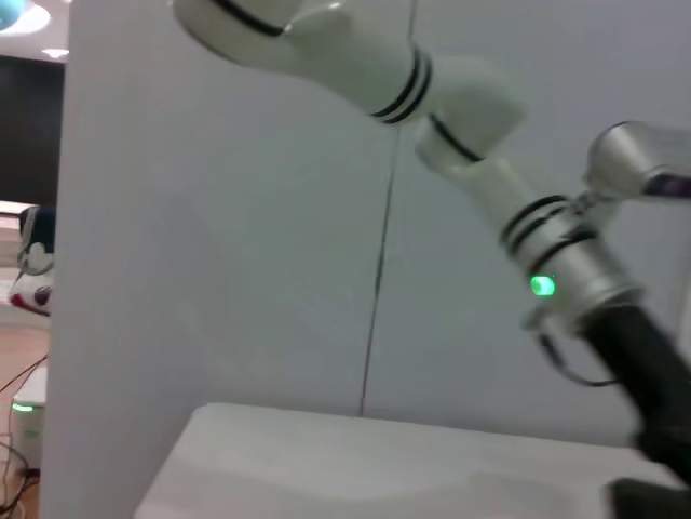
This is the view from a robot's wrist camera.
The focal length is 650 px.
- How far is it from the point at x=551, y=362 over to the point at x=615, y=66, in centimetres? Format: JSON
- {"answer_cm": 35.8}
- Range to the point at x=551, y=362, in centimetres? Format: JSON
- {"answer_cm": 81.3}
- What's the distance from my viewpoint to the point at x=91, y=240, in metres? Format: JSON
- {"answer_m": 0.769}
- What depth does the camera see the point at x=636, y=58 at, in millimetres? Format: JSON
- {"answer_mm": 761}
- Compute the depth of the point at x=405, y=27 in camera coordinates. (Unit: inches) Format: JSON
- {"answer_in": 29.2}
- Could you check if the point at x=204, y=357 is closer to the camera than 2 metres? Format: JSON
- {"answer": true}
